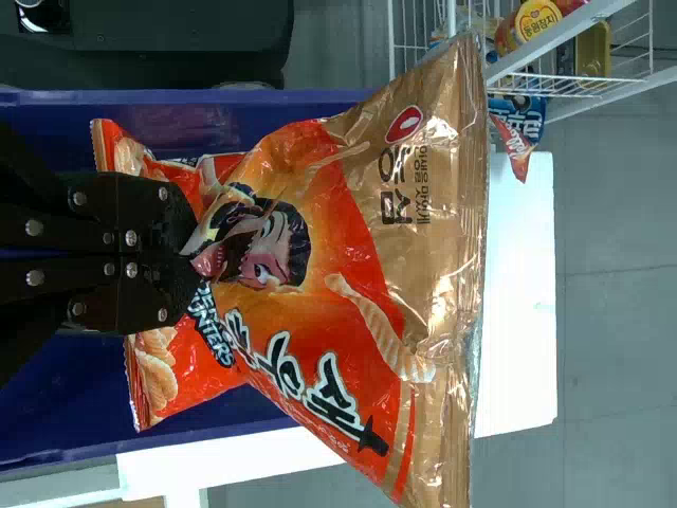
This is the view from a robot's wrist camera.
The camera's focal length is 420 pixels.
depth reading for point <613, 181> (centimeters) ... 115
point <625, 234> distance to camera (centimeters) ... 117
point <614, 145> camera depth (centimeters) ... 114
